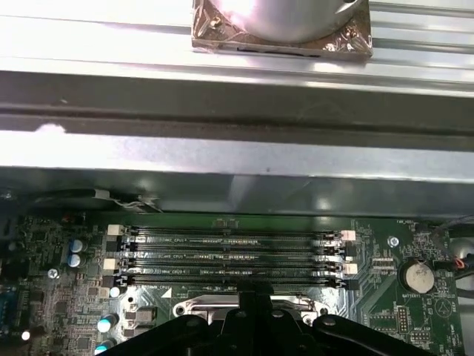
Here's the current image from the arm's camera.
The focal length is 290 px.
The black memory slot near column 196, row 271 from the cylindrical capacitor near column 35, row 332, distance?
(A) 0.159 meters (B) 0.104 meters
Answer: (B) 0.104 meters
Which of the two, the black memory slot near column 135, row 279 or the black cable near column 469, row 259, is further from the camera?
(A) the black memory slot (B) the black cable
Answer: (B) the black cable
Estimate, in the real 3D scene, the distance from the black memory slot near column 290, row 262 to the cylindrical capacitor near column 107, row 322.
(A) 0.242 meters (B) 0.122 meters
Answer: (B) 0.122 meters
